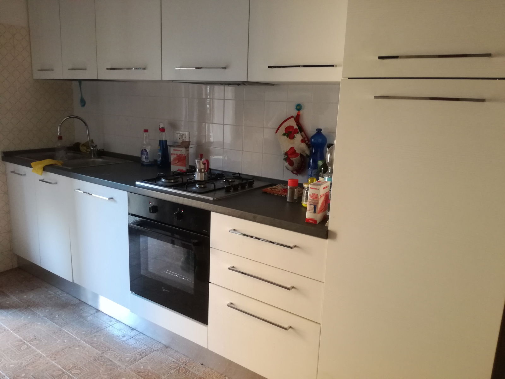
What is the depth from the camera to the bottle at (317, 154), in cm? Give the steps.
Edges: (319, 128), (316, 180)
Real size across the line of sight: about 26.7 cm
Size in pixels = sqrt((319 - 316)^2 + (180 - 128)^2) = 52 px
Focal length: about 390 px
Distance from the camera = focal length * real size / size in pixels = 390 * 26.7 / 52 = 200.2 cm
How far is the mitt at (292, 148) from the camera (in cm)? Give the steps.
Edges: (286, 118), (302, 172)
Real size across the line of sight: about 31.2 cm
Size in pixels = sqrt((302 - 286)^2 + (172 - 118)^2) = 56 px
Distance from the camera = focal length * real size / size in pixels = 390 * 31.2 / 56 = 217.3 cm
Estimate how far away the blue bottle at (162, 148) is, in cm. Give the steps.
Edges: (162, 123), (162, 168)
Real size across the line of sight: about 31.0 cm
Size in pixels = 168 - 123 = 45 px
Distance from the camera = focal length * real size / size in pixels = 390 * 31.0 / 45 = 268.7 cm
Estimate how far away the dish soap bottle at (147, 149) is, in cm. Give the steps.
Edges: (143, 129), (147, 165)
Real size across the line of sight: about 25.1 cm
Size in pixels = sqrt((147 - 143)^2 + (165 - 129)^2) = 36 px
Distance from the camera = focal length * real size / size in pixels = 390 * 25.1 / 36 = 271.9 cm
